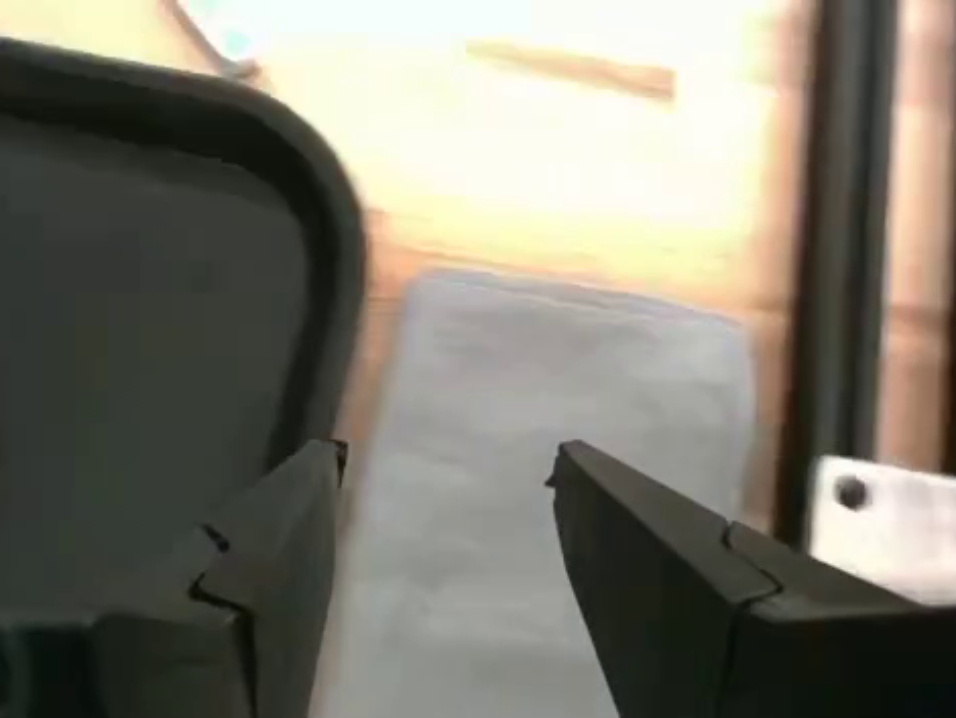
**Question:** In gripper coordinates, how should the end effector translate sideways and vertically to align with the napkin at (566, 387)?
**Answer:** 1.9 in to the right / 1.3 in down

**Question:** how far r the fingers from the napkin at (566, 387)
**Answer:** approx. 5.2 in

